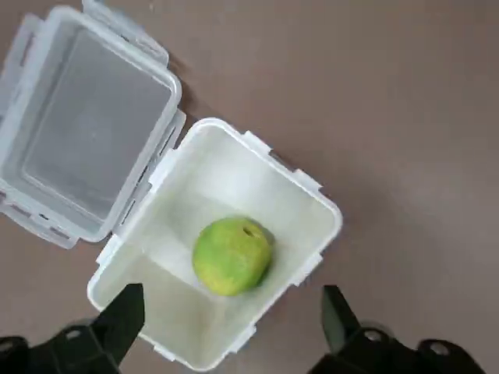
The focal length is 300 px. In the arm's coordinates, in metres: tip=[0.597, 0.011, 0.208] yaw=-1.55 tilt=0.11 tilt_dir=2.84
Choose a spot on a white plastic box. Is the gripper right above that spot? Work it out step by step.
White plastic box: pixel (90, 167)
Going straight down, the gripper lands at: (253, 194)
Error right in the picture ≈ -0.195 m
Error up in the picture ≈ 0.030 m
Picture right, in the arm's axes = (cos(yaw), sin(yaw)) = (cos(-1.55), sin(-1.55)) = (0.021, -1.000)
Picture up, in the arm's axes = (-sin(yaw), cos(yaw)) = (1.000, 0.021)
Move = error right · picture right + error up · picture up = -0.195 · (0.021, -1.000) + 0.030 · (1.000, 0.021) = (0.026, 0.196) m
Target = tip + move = (0.597, 0.011) + (0.026, 0.196) = (0.623, 0.207) m
Distance to move = √(0.026² + 0.196²) = 0.198 m
Lined up (within 0.02 m)? 0.198 ≥ 0.02, so no
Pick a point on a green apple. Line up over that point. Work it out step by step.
Green apple: pixel (232, 249)
Going straight down, the gripper lands at: (253, 194)
Error right in the picture ≈ -0.016 m
Error up in the picture ≈ -0.035 m
Picture right, in the arm's axes = (cos(yaw), sin(yaw)) = (cos(-1.55), sin(-1.55)) = (0.021, -1.000)
Picture up, in the arm's axes = (-sin(yaw), cos(yaw)) = (1.000, 0.021)
Move = error right · picture right + error up · picture up = -0.016 · (0.021, -1.000) + (-0.035) · (1.000, 0.021) = (-0.035, 0.015) m
Target = tip + move = (0.597, 0.011) + (-0.035, 0.015) = (0.562, 0.026) m
Distance to move = √((-0.035)² + 0.015²) = 0.038 m
Lined up already (within 0.02 m)? 0.038 ≥ 0.02, so no
